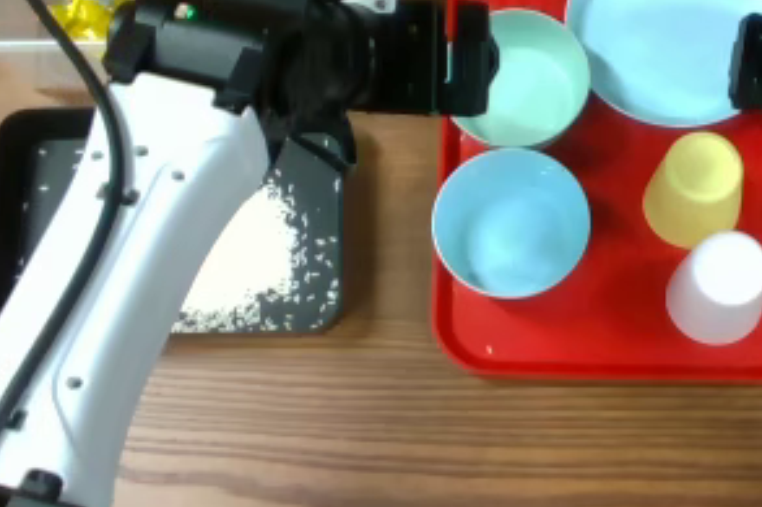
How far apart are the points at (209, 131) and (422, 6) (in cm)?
21.4
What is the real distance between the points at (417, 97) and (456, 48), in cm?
3.8
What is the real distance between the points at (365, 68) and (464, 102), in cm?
6.9
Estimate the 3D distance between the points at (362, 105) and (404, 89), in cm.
2.8
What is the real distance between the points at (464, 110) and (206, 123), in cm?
22.6
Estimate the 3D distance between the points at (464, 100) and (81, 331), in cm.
30.1
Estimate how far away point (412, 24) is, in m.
0.671
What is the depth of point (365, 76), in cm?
64.7
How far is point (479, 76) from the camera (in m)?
0.684
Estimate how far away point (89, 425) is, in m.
0.428
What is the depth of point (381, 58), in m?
0.657
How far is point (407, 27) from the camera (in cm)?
67.3
